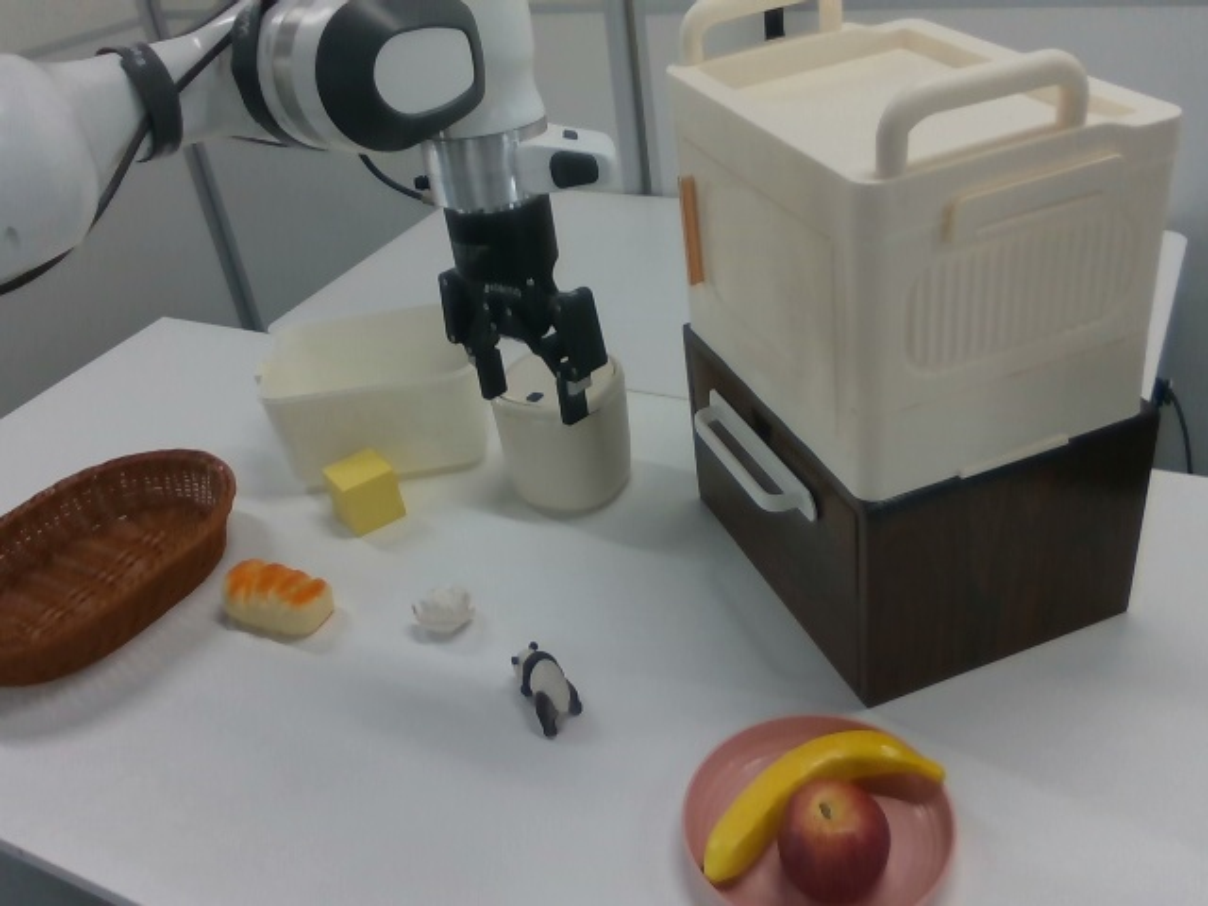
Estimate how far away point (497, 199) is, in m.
0.761
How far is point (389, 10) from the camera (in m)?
0.658
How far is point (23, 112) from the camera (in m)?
0.528
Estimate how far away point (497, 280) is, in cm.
79.4
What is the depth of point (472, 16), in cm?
70.4
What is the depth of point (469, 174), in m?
0.754
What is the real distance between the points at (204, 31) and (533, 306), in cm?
27.3
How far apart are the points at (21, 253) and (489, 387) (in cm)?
40.5
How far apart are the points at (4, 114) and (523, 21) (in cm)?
33.0
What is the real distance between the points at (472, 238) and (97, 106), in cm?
24.4
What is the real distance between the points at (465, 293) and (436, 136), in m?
0.146
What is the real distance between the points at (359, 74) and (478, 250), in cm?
16.4
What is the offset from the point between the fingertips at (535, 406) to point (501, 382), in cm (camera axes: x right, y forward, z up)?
-2.9, 2.7, 2.1
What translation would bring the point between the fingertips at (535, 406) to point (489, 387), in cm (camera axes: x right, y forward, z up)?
-3.7, 1.9, 1.6
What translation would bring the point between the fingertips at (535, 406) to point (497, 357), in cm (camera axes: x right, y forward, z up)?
-3.1, 1.8, 3.9
